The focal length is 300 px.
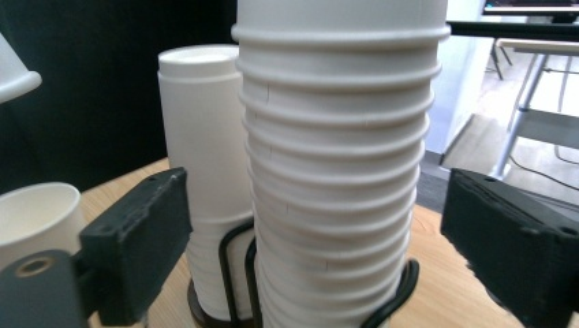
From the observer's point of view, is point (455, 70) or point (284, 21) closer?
point (284, 21)

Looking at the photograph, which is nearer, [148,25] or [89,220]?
[89,220]

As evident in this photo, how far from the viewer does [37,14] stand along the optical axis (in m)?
0.891

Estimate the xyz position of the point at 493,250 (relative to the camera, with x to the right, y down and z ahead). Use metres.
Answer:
(0.051, 0.022, 0.073)

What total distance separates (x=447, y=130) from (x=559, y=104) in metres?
0.472

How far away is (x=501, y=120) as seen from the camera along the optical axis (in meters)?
2.166

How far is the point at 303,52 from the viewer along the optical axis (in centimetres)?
9.6

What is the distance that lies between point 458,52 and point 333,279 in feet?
5.561

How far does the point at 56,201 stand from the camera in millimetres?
299

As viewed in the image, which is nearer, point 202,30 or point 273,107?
point 273,107

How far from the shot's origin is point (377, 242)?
134mm

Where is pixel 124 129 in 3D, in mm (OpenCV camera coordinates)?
(-655, -138, 1181)

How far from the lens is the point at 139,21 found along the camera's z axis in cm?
109.0

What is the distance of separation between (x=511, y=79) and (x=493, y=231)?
3778 mm

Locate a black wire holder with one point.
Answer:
[226,271]

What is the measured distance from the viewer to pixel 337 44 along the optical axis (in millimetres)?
91

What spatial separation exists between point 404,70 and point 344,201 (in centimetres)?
5.3

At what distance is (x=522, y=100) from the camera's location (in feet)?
4.388
